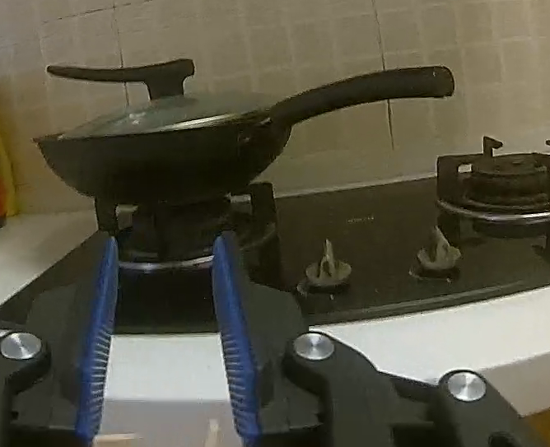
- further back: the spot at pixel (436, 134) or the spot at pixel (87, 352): the spot at pixel (436, 134)
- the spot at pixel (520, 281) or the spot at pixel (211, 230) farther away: the spot at pixel (211, 230)
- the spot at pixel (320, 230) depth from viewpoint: 61.4 cm
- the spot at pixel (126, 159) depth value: 47.3 cm
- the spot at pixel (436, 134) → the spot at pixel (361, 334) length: 58.2 cm
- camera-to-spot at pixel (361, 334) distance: 36.9 cm
